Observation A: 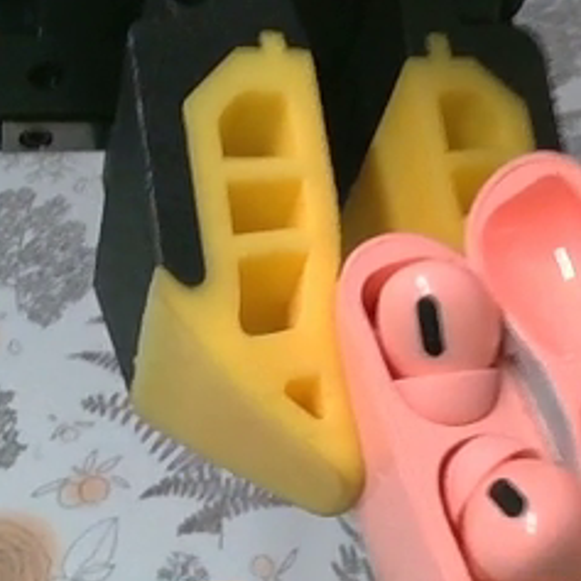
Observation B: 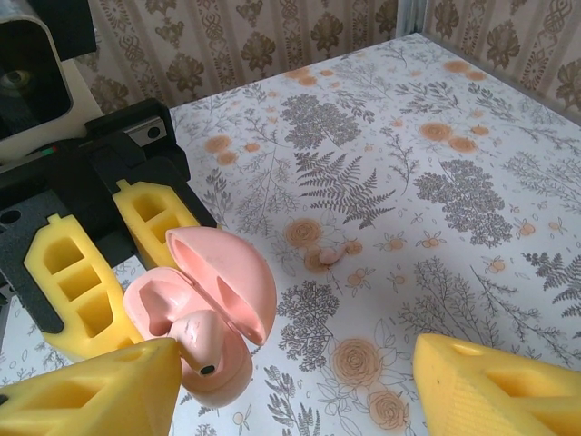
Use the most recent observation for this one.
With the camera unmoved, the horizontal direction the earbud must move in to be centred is right.
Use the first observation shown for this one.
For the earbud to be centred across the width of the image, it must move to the left.
